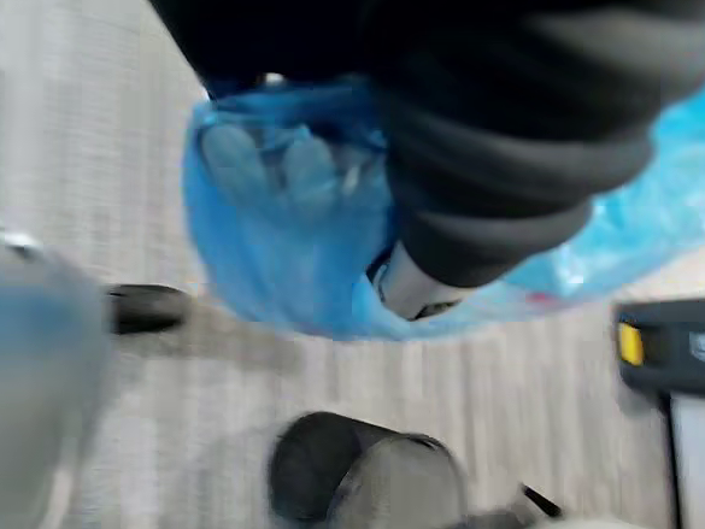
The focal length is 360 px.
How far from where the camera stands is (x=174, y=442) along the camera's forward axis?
1.779ft

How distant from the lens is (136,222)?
1.774 ft

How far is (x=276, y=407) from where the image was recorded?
24.65 inches

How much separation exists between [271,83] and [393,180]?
0.043 m

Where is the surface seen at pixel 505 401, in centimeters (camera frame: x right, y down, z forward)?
(41.6, 37.3, 97.1)

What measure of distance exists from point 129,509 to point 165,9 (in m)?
0.647

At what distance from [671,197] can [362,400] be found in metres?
0.685

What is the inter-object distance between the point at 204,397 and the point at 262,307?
51.1 centimetres

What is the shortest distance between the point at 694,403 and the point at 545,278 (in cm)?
169.9

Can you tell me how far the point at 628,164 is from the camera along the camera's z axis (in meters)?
0.052

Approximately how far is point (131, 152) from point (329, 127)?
571mm

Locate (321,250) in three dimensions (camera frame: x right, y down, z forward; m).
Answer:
(-0.009, -0.004, 0.109)

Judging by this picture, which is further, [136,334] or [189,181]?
[136,334]

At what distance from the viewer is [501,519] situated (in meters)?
0.907

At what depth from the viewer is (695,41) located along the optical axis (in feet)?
0.134

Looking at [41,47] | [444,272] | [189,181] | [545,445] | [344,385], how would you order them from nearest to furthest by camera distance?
[444,272] → [189,181] → [41,47] → [344,385] → [545,445]

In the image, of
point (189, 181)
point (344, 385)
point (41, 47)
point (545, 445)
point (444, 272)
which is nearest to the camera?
point (444, 272)

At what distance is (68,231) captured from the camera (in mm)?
495

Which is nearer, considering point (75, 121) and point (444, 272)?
point (444, 272)

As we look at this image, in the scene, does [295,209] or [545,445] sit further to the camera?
[545,445]

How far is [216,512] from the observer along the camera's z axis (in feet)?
1.846

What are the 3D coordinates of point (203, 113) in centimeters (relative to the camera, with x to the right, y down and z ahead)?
(-3.8, -3.9, 9.6)

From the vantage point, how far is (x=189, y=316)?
22.35 inches
